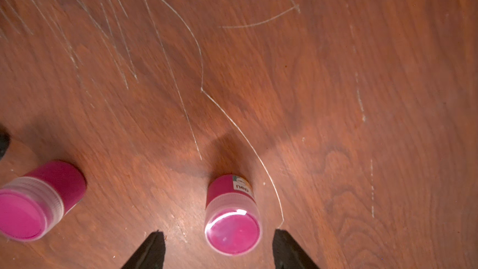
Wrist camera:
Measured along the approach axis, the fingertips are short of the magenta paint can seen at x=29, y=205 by 10 mm.
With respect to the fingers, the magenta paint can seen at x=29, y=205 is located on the left.
